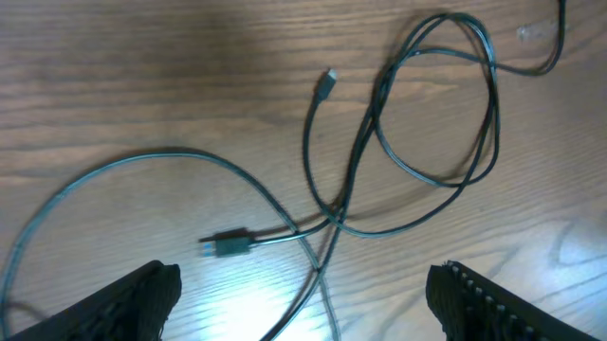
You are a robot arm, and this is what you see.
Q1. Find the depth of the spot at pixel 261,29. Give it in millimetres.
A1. 266 millimetres

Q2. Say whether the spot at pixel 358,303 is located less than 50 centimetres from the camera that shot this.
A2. Yes

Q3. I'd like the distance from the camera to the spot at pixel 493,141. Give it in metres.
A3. 0.327 metres

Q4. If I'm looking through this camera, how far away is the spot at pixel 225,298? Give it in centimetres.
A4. 24.6 centimetres

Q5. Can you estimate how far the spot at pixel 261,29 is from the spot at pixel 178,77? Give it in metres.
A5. 0.081 metres

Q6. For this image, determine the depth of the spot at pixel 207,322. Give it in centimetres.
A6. 24.1 centimetres

